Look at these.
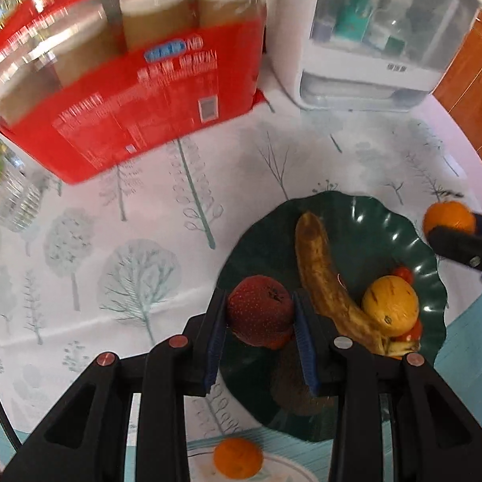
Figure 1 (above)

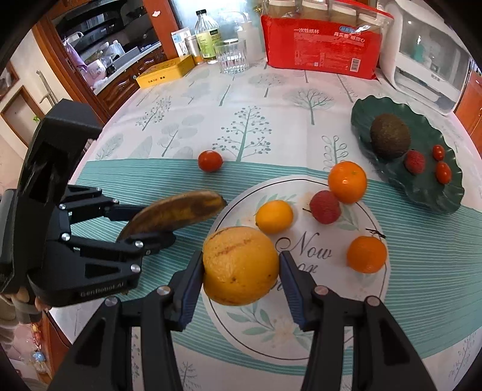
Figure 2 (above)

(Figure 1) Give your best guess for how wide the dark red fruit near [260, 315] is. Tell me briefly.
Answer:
roughly 0.030 meters
